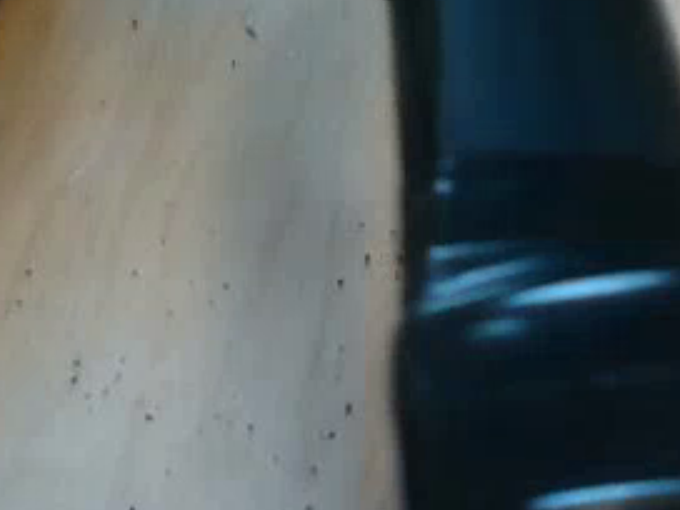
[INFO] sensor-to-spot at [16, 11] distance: 332 mm
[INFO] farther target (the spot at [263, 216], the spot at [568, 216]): The spot at [263, 216]
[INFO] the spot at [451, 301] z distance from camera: 96 mm
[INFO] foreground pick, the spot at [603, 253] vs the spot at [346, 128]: The spot at [603, 253]
